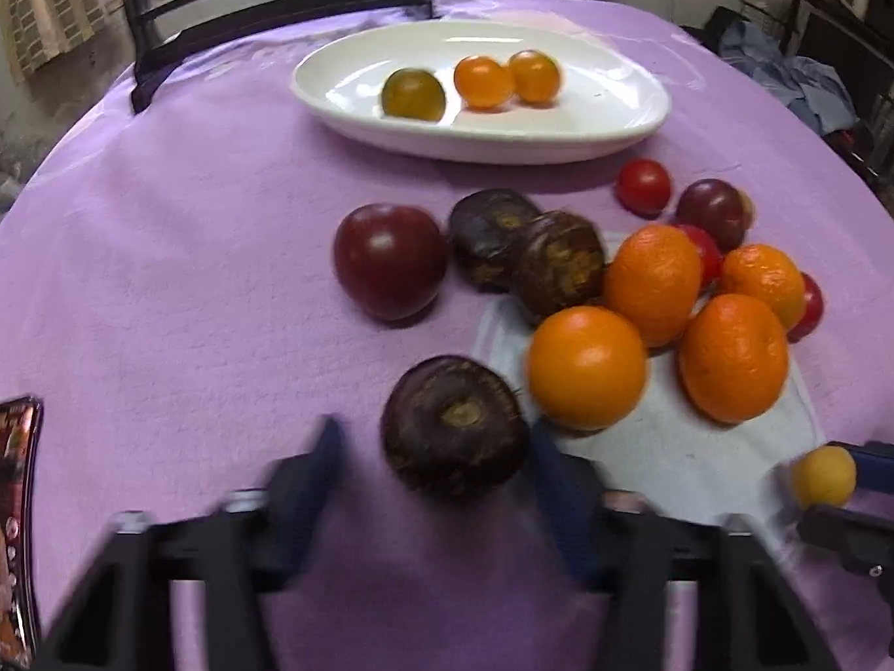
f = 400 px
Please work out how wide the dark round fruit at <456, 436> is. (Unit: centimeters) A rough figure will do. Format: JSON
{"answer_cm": 4}
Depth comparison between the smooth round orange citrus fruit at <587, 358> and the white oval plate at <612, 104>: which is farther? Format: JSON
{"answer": "white oval plate"}
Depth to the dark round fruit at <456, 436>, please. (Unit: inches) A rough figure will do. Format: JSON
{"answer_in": 4}
